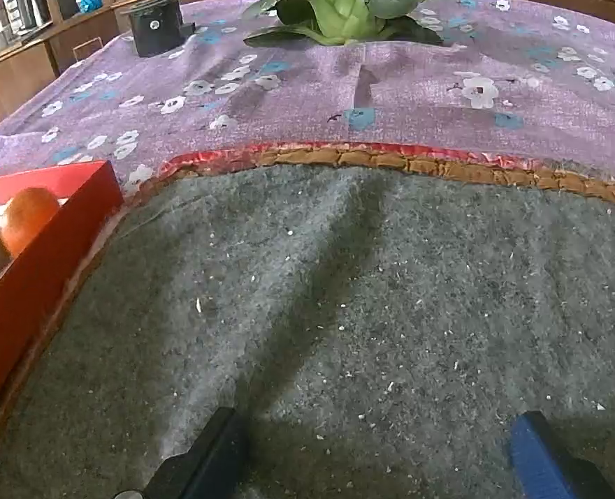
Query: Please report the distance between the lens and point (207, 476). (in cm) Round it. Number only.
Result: 8
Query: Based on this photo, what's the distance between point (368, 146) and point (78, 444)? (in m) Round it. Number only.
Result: 0.17
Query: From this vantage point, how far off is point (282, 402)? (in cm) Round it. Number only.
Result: 12
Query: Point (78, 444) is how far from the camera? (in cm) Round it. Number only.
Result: 12
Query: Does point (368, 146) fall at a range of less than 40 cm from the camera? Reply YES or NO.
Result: YES
